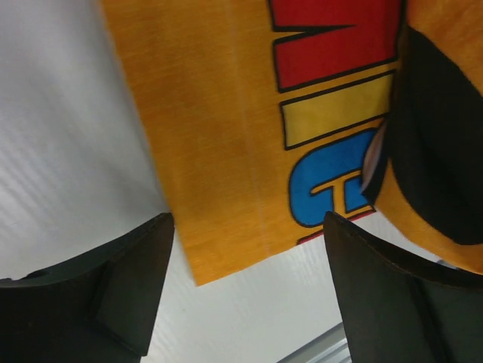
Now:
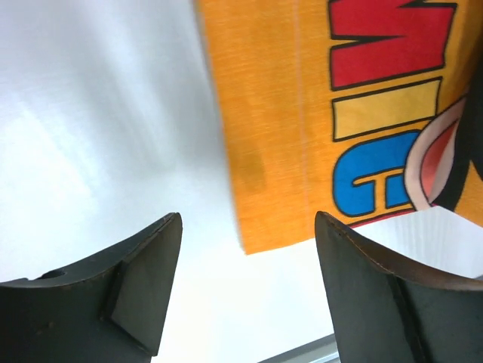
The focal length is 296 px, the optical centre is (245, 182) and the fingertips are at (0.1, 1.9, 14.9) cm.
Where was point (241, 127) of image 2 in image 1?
[174, 145]
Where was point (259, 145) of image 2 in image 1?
[199, 164]
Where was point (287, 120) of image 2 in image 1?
[230, 131]
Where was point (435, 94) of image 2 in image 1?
[389, 89]
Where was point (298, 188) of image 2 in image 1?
[250, 206]
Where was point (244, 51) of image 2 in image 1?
[164, 51]
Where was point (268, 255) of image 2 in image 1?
[222, 281]
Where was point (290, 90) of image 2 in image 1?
[230, 95]
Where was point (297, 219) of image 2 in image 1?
[252, 239]
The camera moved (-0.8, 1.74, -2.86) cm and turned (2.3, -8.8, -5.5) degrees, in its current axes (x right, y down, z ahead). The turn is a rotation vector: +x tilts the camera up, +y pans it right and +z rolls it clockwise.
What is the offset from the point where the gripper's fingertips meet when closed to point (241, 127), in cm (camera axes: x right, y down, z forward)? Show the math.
Match in image 1: (174, 145)
Lens distortion: small
Without the rotation = (174, 145) rotated by (-2.3, 8.8, 5.5) degrees = (224, 153)
Disparity in y = 153 - 127 = 26 px
Pixels from centre = 153 - 182 = -29 px
Depth = (focal length * move down - pixels from centre * move ahead) / disparity = (296 * 1.74 - (-29) * (-2.86)) / 26 = (515.04 - 82.94) / 26 = 432.1 / 26 = 16.6 cm
Right of the camera = (x - centre x) * depth / focal length = (241 - 245) * 16.6 / 296 = -0.2 cm
Down from the camera = (y - centre y) * depth / focal length = (127 - 182) * 16.6 / 296 = -3.1 cm
From the fingertips = (right, down, depth) - fingertips = (-0.2, -3.1, 16.6) - (0.1, 1.9, 14.9) = (-0.3, -5.0, 1.7) cm
Between the fingers? no
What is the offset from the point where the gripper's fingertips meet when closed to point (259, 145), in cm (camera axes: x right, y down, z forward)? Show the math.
Match in image 1: (199, 164)
Lens distortion: small
Without the rotation = (199, 164) rotated by (-2.3, 8.8, 5.5) degrees = (246, 174)
Disparity in y = 174 - 145 = 29 px
Pixels from centre = 174 - 182 = -8 px
Depth = (focal length * move down - pixels from centre * move ahead) / disparity = (296 * 1.74 - (-8) * (-2.86)) / 29 = (515.04 - 22.88) / 29 = 492.16 / 29 = 17.0 cm
Right of the camera = (x - centre x) * depth / focal length = (259 - 245) * 17.0 / 296 = 0.8 cm
Down from the camera = (y - centre y) * depth / focal length = (145 - 182) * 17.0 / 296 = -2.1 cm
From the fingertips = (right, down, depth) - fingertips = (0.8, -2.1, 17.0) - (0.1, 1.9, 14.9) = (0.7, -4.0, 2.1) cm
Between the fingers? no
